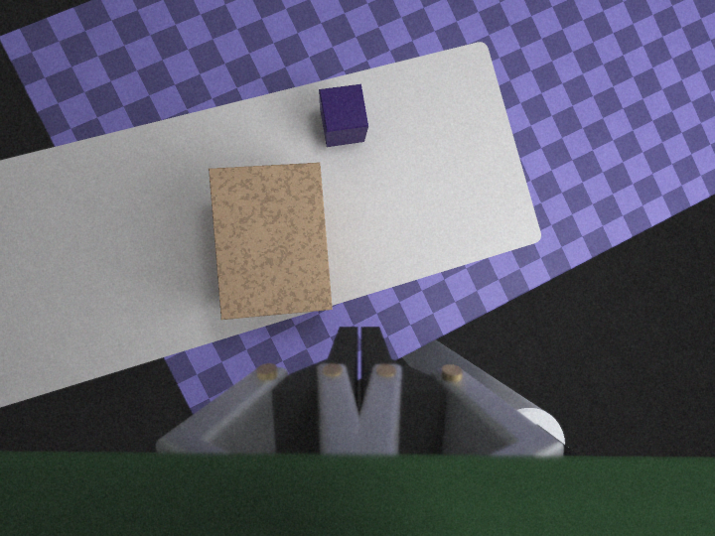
Tell me the distance between the cube at pixel (x=343, y=115) and the box at pixel (x=270, y=239).
(A) 9.1 cm
(B) 15.2 cm
(B) 15.2 cm
Is it the spot at (x=403, y=63) or the box at pixel (x=270, y=239) that's closer to the camera?
(A) the box at pixel (x=270, y=239)
(B) the spot at (x=403, y=63)
(A) the box at pixel (x=270, y=239)
Give me the range from the camera to the cube at pixel (x=343, y=115).
(A) 116.6 cm
(B) 34.0 cm
(C) 215.8 cm
(D) 63.0 cm
(B) 34.0 cm
Find which of the spot at (x=275, y=337) and the spot at (x=59, y=7) lies farther from the camera.
(A) the spot at (x=275, y=337)
(B) the spot at (x=59, y=7)
(B) the spot at (x=59, y=7)
how far the spot at (x=59, y=7) from the spot at (x=275, y=337)
(A) 97.2 cm
(B) 207.6 cm
(C) 303.5 cm
(D) 142.0 cm
(D) 142.0 cm
